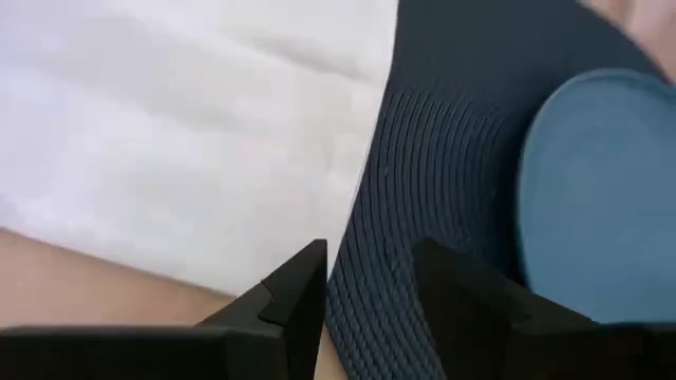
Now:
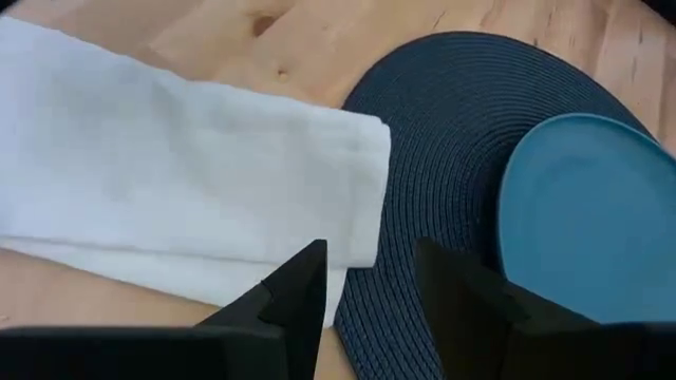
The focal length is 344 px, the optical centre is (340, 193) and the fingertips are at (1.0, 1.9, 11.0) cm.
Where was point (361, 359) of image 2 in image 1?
[353, 354]
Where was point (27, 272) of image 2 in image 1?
out of view
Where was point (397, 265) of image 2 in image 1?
[398, 244]
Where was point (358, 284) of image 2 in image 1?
[352, 266]
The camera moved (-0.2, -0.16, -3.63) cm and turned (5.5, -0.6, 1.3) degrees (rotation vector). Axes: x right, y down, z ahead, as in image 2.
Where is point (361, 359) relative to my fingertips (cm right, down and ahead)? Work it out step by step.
Same point in image 1: (353, 354)
Lens distortion: small
With the camera's turn undone = (353, 354) rotated by (-5.5, 0.6, -1.3) degrees = (362, 396)
Disparity in y = 396 - 359 = 37 px
Pixels from centre = 396 - 193 = 203 px
Depth = (focal length · move down - pixels from centre · move ahead) / disparity = (344 · (-0.16) - 203 · (-3.63)) / 37 = (-55.04 - (-736.89)) / 37 = 681.85 / 37 = 18.4 cm
Right of the camera = (x - centre x) · depth / focal length = (361 - 340) · 18.4 / 344 = 1.1 cm
Down from the camera = (y - centre y) · depth / focal length = (359 - 193) · 18.4 / 344 = 8.9 cm
From the fingertips = (right, down, depth) - fingertips = (1.1, 8.9, 18.4) - (1.0, 1.9, 11.0) = (0.1, 7.0, 7.4) cm
If I closed now, would that point be between the fingertips? no
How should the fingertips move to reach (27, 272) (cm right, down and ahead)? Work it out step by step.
Same point in image 1: out of view, so can't triangulate
Depth ≈ 15.5 cm
Right of the camera ≈ -14.3 cm
Down from the camera ≈ 3.6 cm
From the fingertips = (right, down, depth) - fingertips = (-14.3, 3.6, 15.5) - (1.0, 1.9, 11.0) = (-15.3, 1.7, 4.5) cm
If I closed now, would that point be between the fingertips? no
